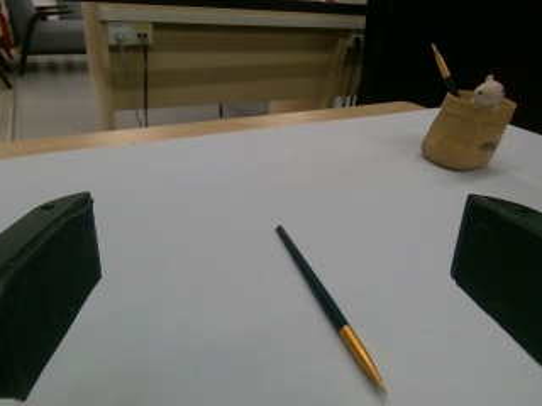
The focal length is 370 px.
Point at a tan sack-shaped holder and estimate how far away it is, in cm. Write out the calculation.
Position in the image: (468, 129)
Opposite edges: (438, 115), (496, 143)
Span in pixels = √((496 - 438)² + (143 - 115)²) = 64 px
Real span ≈ 7.0 cm
Depth = focal length × real span / span in pixels = 370 × 7.0 / 64 = 40.5 cm
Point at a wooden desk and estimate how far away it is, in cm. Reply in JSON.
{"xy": [217, 51], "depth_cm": 164.8}
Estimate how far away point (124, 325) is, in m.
0.212
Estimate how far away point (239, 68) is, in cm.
174.4
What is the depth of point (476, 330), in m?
0.227
